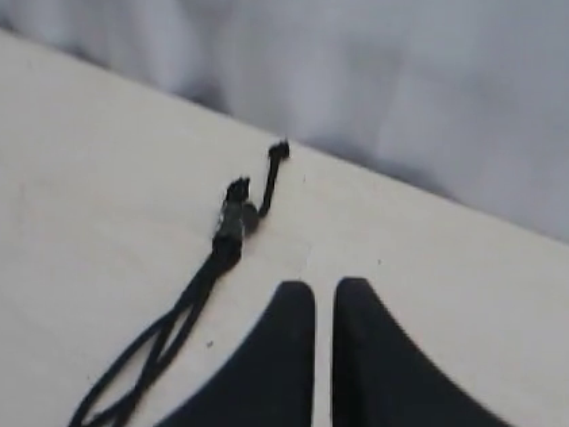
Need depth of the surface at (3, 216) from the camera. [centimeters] Estimated at 52.0 cm.
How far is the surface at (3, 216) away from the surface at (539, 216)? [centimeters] Looks like 43.4 cm.
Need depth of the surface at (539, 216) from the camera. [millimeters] It's roughly 564 mm from the lens.
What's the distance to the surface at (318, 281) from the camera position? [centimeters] It's 51.6 cm away.
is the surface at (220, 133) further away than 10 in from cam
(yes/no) yes
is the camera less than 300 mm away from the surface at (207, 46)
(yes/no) no
